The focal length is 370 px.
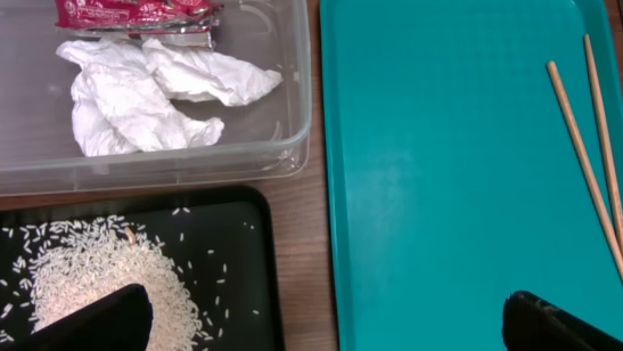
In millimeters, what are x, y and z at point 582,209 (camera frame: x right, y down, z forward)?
(268, 33, 350)

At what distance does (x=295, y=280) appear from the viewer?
32.6 centimetres

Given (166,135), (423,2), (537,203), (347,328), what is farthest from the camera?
(423,2)

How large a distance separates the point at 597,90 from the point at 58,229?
1.734ft

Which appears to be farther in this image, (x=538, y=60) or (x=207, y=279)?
(x=538, y=60)

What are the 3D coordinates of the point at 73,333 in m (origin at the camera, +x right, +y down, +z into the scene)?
(-0.044, 0.029, 0.070)

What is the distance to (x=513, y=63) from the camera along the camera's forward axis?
372 millimetres

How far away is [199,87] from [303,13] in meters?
0.105

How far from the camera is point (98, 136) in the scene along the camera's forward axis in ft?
1.001

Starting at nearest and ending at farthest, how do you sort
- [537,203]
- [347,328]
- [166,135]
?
[166,135]
[347,328]
[537,203]

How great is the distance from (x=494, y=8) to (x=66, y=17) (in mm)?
403

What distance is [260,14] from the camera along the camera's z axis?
0.360m

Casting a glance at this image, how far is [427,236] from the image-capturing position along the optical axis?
337 mm

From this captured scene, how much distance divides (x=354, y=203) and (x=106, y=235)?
8.47 inches

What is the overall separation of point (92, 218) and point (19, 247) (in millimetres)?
60

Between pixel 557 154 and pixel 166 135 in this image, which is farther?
pixel 557 154

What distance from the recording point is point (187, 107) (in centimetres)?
32.5

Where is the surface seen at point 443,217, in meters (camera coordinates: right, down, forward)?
(0.124, 0.039, 0.341)

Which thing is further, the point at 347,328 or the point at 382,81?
the point at 382,81

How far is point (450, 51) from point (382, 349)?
293mm

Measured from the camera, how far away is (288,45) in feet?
1.154

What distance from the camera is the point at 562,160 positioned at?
35.7cm

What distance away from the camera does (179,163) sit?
287 mm
